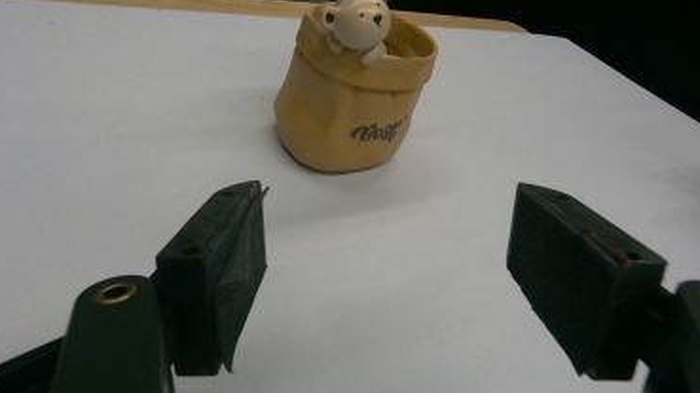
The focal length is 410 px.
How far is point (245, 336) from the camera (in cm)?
16.2
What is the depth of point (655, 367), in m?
0.07
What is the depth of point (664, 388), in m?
0.06
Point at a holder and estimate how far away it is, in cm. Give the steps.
Location: (353, 93)
Endpoints: (293, 57), (417, 98)
Span in pixels = √((417 − 293)² + (98 − 57)²) = 131 px
Actual span ≈ 7.4 cm
Depth = focal length × actual span ÷ span in pixels = 410 × 7.4 ÷ 131 = 23.2 cm
